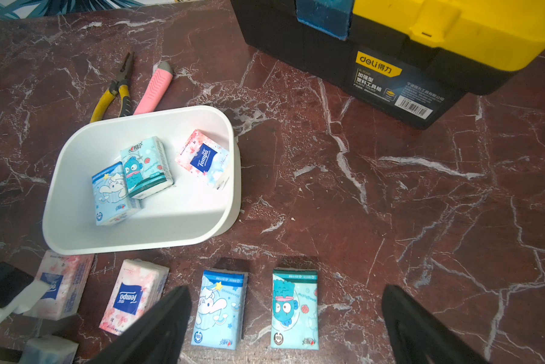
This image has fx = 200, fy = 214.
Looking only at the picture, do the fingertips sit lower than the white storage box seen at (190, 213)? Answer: yes
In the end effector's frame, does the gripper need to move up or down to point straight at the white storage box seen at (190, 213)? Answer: down
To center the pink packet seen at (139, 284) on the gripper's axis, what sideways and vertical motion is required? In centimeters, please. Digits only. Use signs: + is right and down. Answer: [-18.2, 13.5]
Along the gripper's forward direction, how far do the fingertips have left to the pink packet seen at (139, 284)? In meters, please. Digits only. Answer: 0.108
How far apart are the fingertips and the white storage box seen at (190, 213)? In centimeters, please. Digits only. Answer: 24.6
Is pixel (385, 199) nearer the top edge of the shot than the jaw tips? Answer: yes
